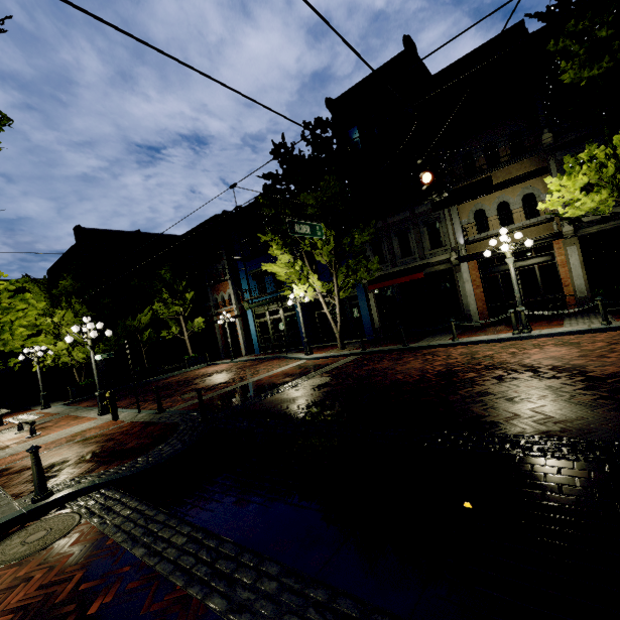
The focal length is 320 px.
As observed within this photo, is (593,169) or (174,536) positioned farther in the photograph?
(593,169)

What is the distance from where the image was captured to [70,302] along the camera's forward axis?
62.2 feet

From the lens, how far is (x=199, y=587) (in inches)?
113

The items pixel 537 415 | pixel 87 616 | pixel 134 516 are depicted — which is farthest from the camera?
pixel 537 415

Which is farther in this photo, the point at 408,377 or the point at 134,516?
the point at 408,377

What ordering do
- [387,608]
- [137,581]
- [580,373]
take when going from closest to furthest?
[387,608]
[137,581]
[580,373]

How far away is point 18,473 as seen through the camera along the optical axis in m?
6.94

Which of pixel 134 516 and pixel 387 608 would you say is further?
pixel 134 516

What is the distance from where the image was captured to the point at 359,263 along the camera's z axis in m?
15.1

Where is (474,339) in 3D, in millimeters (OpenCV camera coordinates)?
(6013, 1075, 11844)

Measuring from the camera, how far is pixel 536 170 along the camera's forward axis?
45.0 ft

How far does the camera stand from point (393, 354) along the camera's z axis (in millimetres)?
13011

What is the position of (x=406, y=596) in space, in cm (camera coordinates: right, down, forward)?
(71, 211, 238)

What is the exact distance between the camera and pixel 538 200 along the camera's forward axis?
13919 mm

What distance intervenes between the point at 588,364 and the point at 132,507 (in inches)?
348

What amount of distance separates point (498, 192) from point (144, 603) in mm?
17553

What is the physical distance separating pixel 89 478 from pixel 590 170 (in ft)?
45.8

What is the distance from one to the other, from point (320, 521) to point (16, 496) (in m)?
5.80

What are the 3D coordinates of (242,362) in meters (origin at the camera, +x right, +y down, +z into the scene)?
(-4.69, 3.64, 22.34)

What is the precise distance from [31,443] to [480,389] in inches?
487

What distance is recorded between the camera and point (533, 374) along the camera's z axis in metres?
6.89

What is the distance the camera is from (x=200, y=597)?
275 centimetres

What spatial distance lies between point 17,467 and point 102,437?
1701 millimetres
